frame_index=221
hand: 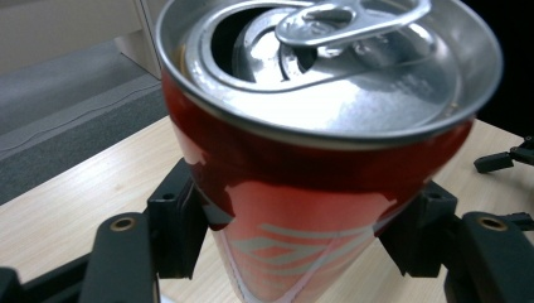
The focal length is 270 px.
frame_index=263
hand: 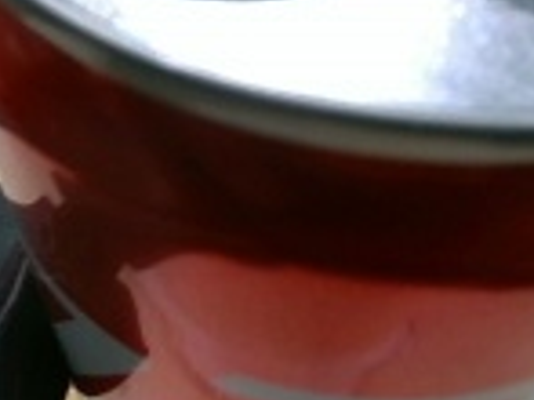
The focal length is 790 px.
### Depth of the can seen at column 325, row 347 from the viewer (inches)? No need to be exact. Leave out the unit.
2

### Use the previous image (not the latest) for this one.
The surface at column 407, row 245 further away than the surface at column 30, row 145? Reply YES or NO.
NO.

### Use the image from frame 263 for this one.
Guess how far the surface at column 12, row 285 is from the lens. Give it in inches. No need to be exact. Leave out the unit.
3

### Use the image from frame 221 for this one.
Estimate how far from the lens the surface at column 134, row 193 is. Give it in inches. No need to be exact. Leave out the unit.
15

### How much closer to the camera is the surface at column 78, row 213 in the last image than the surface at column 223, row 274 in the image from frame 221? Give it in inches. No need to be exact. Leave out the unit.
9

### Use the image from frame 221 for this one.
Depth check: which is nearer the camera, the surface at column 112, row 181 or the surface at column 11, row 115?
surface at column 112, row 181

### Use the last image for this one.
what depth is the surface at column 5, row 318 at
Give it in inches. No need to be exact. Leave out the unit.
3

